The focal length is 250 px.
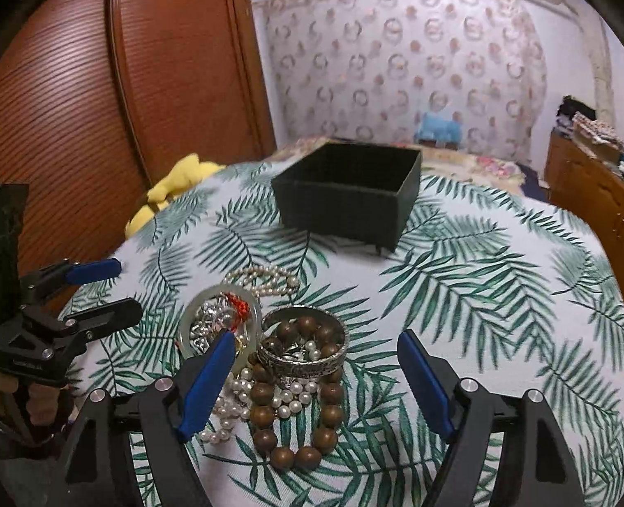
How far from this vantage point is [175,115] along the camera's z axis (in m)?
0.853

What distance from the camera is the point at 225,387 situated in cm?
14.4

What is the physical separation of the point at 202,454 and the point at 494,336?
8.38 inches

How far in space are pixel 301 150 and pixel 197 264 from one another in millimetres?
1240

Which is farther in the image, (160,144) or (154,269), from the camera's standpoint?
(160,144)

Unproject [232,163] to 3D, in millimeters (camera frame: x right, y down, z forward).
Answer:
(-422, -482, 1253)

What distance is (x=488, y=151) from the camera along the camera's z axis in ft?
5.031

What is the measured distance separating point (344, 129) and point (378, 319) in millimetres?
2196

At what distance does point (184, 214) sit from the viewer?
365mm

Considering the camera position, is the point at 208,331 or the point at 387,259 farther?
the point at 387,259

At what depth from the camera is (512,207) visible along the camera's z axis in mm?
248

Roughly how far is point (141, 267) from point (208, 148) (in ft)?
3.265

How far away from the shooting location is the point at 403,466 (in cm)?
9.3

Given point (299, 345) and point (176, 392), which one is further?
point (299, 345)

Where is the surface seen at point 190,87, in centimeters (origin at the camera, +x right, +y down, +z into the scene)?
(-54.7, -75.7, 86.7)

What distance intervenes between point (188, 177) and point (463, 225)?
0.723 metres

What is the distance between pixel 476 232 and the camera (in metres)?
0.223

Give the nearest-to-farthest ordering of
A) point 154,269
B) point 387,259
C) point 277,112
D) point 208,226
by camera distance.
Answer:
1. point 387,259
2. point 154,269
3. point 208,226
4. point 277,112

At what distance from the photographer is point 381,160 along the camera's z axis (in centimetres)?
29.1

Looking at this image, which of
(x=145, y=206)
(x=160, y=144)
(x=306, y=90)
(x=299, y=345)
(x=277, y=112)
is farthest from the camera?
(x=277, y=112)

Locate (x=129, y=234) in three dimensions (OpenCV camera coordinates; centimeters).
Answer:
(-53.0, -6.3, 59.6)

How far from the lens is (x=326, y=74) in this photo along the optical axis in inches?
69.23

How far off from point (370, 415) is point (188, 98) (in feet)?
4.085
